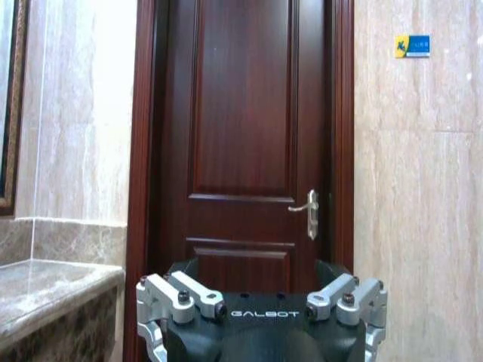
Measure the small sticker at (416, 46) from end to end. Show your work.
Actual span ~ 12.3 cm
Edges: (395, 46), (429, 46)
Span in pixels = 429 - 395 = 34 px
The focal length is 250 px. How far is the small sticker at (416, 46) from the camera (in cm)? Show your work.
Distance = focal length * actual span / span in pixels = 250 * 12.3 / 34 = 90.4 cm
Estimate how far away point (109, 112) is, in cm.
96.0
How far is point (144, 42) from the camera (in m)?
0.950
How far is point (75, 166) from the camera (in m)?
0.948
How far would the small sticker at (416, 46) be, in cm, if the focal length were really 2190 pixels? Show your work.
Distance = focal length * actual span / span in pixels = 2190 * 12.3 / 34 = 792.3 cm
